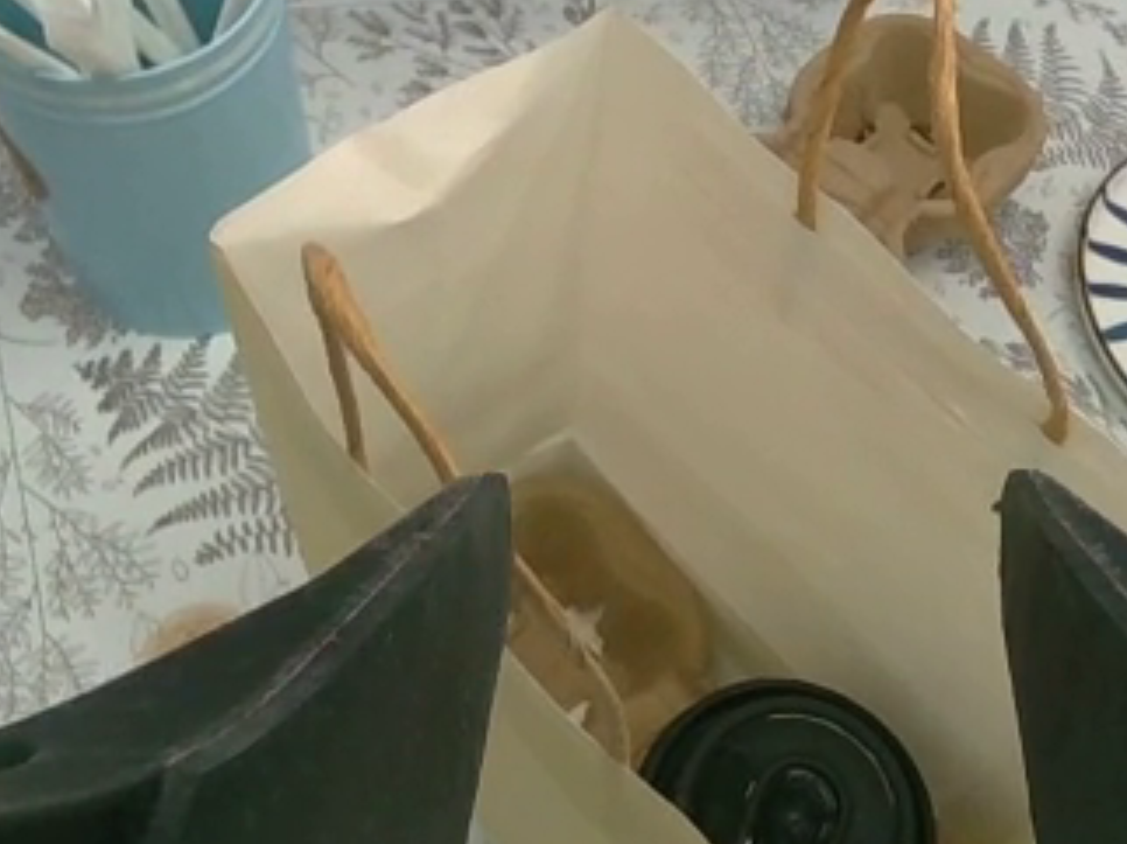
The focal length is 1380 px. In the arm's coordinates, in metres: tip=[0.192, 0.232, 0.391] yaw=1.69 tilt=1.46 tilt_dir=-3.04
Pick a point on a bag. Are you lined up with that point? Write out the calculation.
Bag: pixel (603, 288)
Spot straight below the gripper: (663, 811)
Offset right in the picture ≈ -0.019 m
Offset up in the picture ≈ 0.167 m
Picture right, in the arm's axes = (cos(yaw), sin(yaw)) = (cos(1.69), sin(1.69)) = (-0.119, 0.993)
Picture up, in the arm's axes = (-sin(yaw), cos(yaw)) = (-0.993, -0.119)
Move = offset right × picture right + offset up × picture up = -0.019 × (-0.119, 0.993) + 0.167 × (-0.993, -0.119) = (-0.164, -0.039) m
Target = tip + move = (0.192, 0.232) + (-0.164, -0.039) = (0.028, 0.193) m
Length of the move = √((-0.164)² + (-0.039)²) = 0.169 m
Lined up (within 0.02 m)? 0.169 ≥ 0.02, so no
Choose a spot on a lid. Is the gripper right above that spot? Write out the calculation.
Lid: pixel (799, 786)
Spot straight below the gripper: (663, 811)
Offset right in the picture ≈ 0.048 m
Offset up in the picture ≈ 0.045 m
Picture right, in the arm's axes = (cos(yaw), sin(yaw)) = (cos(1.69), sin(1.69)) = (-0.119, 0.993)
Picture up, in the arm's axes = (-sin(yaw), cos(yaw)) = (-0.993, -0.119)
Move = offset right × picture right + offset up × picture up = 0.048 × (-0.119, 0.993) + 0.045 × (-0.993, -0.119) = (-0.050, 0.042) m
Target = tip + move = (0.192, 0.232) + (-0.050, 0.042) = (0.142, 0.274) m
Length of the move = √((-0.050)² + 0.042²) = 0.065 m
Lined up (within 0.02 m)? 0.065 ≥ 0.02, so no
